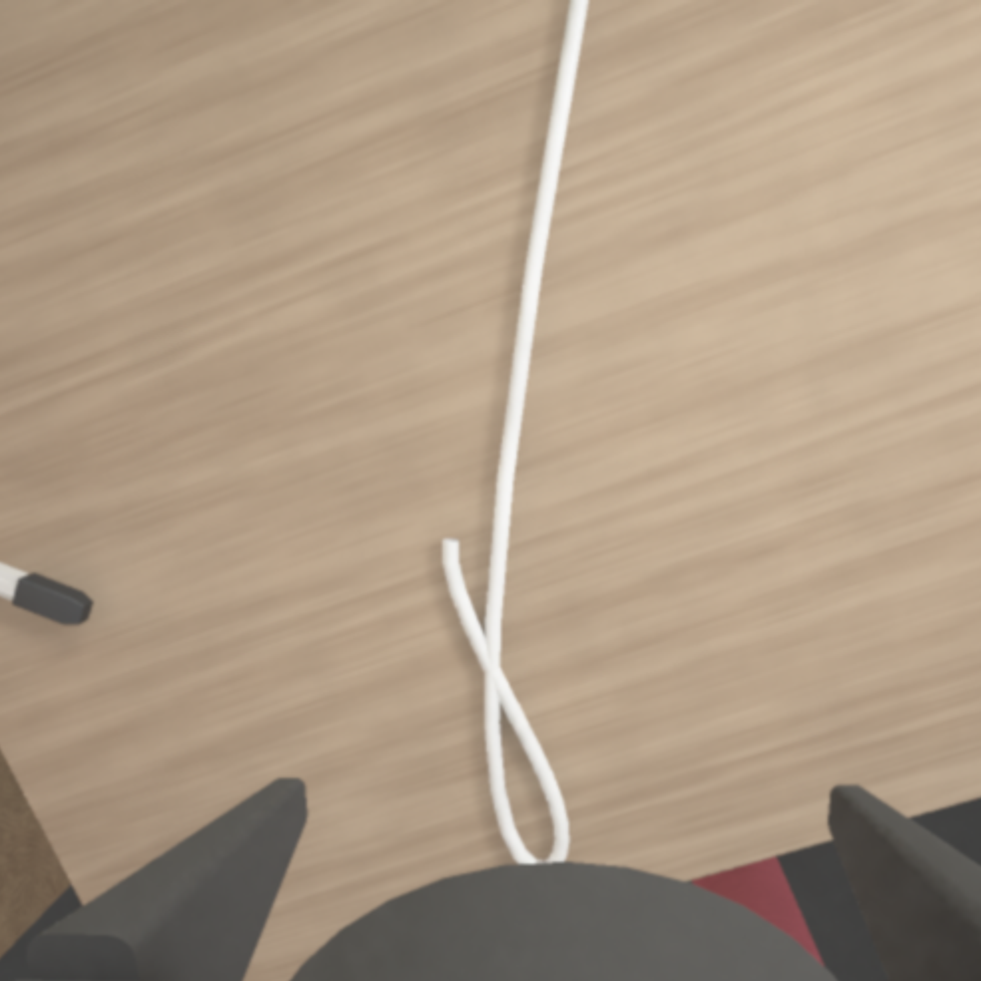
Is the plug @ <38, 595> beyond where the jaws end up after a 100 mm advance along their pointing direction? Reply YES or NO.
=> YES.
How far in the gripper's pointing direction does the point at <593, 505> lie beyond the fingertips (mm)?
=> Approx. 225 mm.
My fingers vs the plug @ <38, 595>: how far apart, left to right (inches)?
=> 9.1 in to the left.
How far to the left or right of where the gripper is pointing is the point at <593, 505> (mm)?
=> 12 mm to the right.
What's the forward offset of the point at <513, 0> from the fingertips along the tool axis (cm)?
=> Approx. 23.0 cm.
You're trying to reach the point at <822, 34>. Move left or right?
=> Right.
